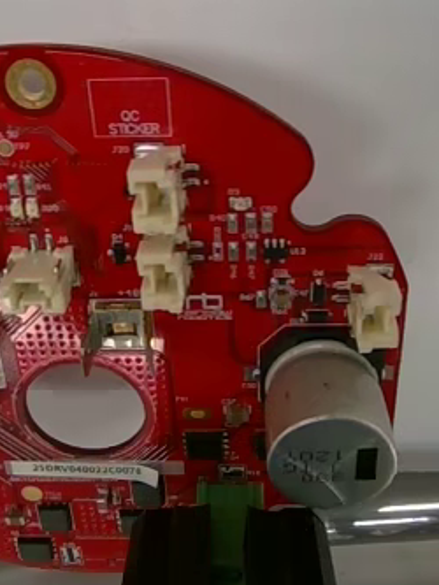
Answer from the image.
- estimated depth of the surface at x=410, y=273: 13.2cm
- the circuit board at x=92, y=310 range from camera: 11.4cm
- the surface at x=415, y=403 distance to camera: 15.2cm
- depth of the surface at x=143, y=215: 9.9cm
